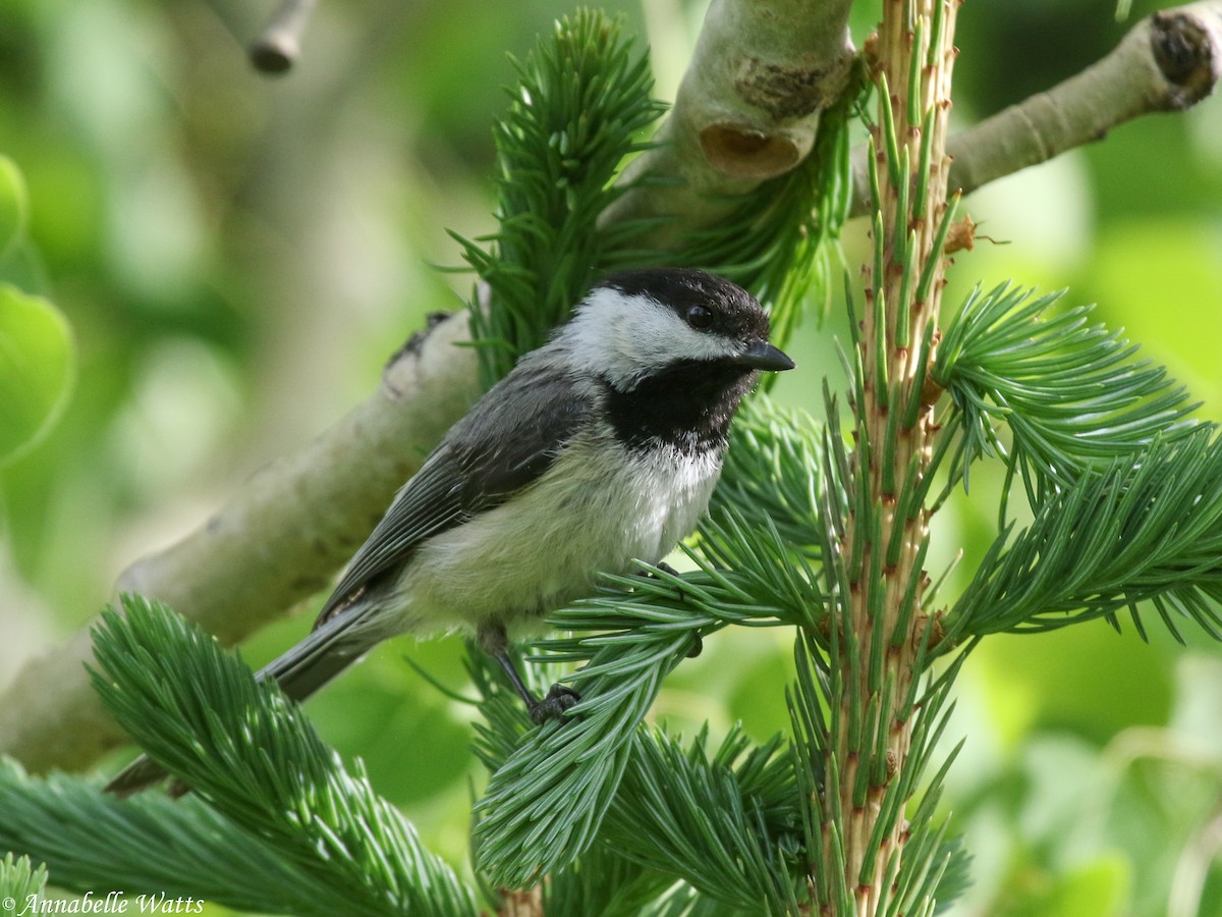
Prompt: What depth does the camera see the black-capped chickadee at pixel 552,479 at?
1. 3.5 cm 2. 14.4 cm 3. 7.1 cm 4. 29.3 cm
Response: 4

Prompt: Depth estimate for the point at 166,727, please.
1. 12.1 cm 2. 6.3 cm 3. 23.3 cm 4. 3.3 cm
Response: 3

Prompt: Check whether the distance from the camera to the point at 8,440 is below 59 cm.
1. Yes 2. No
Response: 1

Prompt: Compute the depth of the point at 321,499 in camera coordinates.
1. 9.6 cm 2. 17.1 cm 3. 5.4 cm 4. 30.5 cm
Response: 4

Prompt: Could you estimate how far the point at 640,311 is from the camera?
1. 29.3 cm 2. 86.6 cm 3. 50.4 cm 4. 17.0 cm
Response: 1

